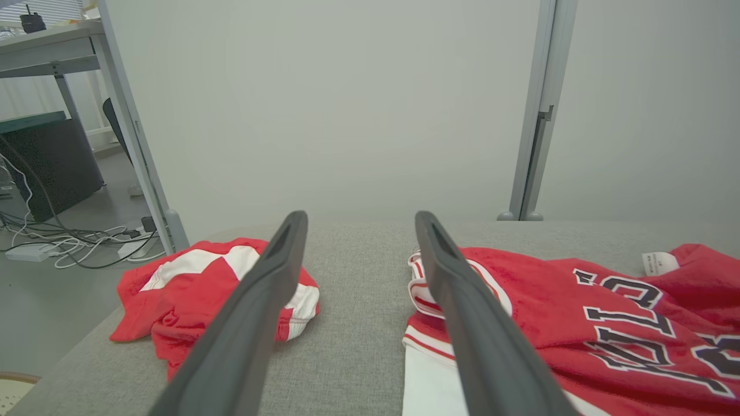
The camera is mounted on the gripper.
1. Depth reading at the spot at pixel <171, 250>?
roughly 94.4 centimeters
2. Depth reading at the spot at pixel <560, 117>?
roughly 62.1 centimeters
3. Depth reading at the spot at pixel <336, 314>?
roughly 27.3 centimeters
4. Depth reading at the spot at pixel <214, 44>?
roughly 63.9 centimeters
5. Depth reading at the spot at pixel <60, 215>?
roughly 148.3 centimeters
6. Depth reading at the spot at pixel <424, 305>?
roughly 23.5 centimeters
